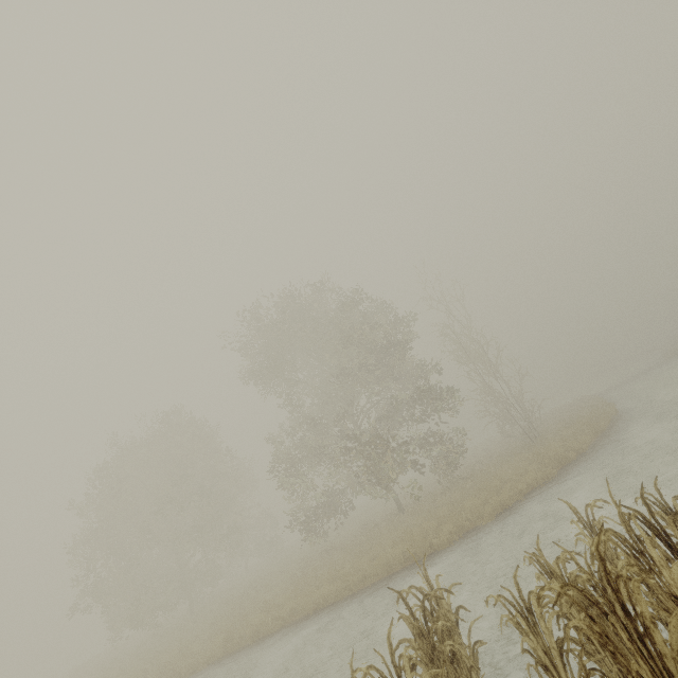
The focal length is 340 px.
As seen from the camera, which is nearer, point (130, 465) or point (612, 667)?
point (612, 667)

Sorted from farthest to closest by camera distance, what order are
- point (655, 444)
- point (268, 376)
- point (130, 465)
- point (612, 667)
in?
1. point (130, 465)
2. point (268, 376)
3. point (655, 444)
4. point (612, 667)

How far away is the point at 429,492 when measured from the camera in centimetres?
2356

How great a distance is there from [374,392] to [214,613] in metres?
16.3

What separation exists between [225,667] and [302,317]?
58.6 ft

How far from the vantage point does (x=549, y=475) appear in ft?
44.3

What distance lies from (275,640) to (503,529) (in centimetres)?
868

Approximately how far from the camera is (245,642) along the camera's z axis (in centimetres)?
1305

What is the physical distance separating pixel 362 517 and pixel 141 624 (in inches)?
686

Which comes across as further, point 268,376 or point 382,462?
point 268,376

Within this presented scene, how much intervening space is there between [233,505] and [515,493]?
83.1ft

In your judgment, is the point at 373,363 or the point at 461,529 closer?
the point at 461,529

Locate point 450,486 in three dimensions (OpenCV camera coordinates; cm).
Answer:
(671, 887, 2034)

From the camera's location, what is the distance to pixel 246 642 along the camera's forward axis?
13.0m

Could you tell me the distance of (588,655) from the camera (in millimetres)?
3779

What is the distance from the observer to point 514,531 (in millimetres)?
10352

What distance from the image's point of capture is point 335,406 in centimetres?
2397

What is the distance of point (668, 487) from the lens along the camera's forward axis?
817 centimetres

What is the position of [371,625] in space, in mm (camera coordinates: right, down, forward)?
(869, 7707, 9117)

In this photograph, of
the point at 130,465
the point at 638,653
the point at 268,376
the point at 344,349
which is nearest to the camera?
the point at 638,653

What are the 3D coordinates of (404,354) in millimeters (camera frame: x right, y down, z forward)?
(3670, 865, 19094)
